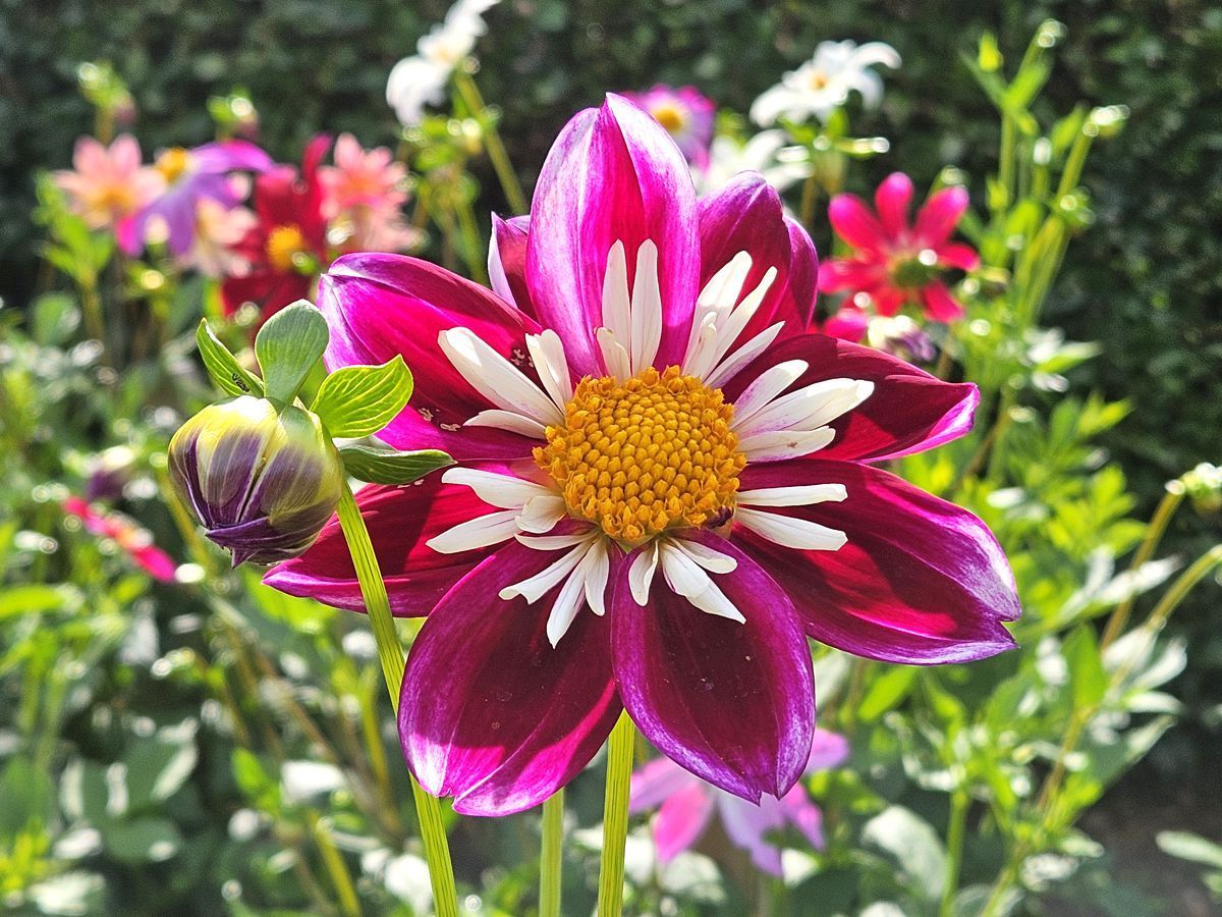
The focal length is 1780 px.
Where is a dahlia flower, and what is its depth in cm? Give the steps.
Position in the image: (646, 487)
Edge pixels: (505, 224), (798, 774)
Span in pixels = sqrt((798 - 505)^2 + (774 - 224)^2) = 623 px
Physical span ≈ 8.3 cm
Distance from the camera = focal length * physical span / span in pixels = 1780 * 8.3 / 623 = 23.7 cm
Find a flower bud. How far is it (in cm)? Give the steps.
Position in the image: (257, 477)
Edge pixels: (187, 421), (322, 527)
Span in pixels = sqrt((322 - 187)^2 + (527 - 421)^2) = 172 px
Physical span ≈ 2.0 cm
Distance from the camera = focal length * physical span / span in pixels = 1780 * 2.0 / 172 = 20.7 cm
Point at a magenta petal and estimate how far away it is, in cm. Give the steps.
Position in the image: (890, 569)
Edge pixels: (743, 488), (1012, 640)
Span in pixels = sqrt((1012 - 743)^2 + (640 - 488)^2) = 309 px
Physical span ≈ 4.1 cm
Distance from the camera = focal length * physical span / span in pixels = 1780 * 4.1 / 309 = 23.6 cm
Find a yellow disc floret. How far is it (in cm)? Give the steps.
Position in the image: (644, 453)
Edge pixels: (534, 453), (741, 453)
Span in pixels = 741 - 534 = 207 px
Physical span ≈ 2.8 cm
Distance from the camera = focal length * physical span / span in pixels = 1780 * 2.8 / 207 = 24.1 cm
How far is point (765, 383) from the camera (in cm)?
23.9
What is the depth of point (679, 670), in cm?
23.1
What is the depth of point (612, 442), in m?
0.24
